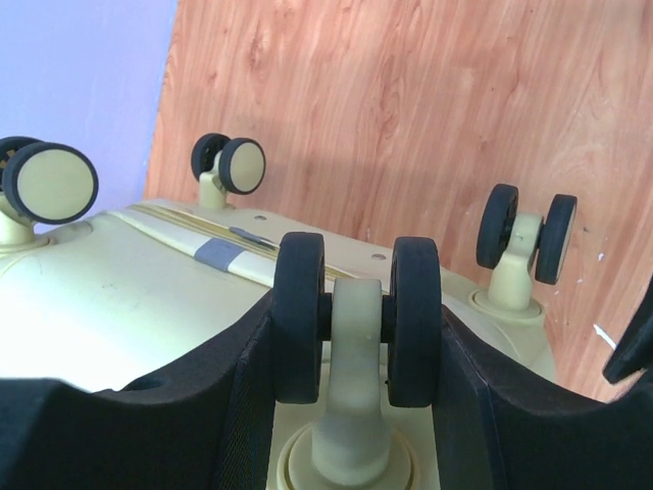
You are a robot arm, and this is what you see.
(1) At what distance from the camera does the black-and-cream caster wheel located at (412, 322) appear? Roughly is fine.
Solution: Roughly 12 centimeters.
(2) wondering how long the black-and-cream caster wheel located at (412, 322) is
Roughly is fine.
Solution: Estimated 5 centimeters.
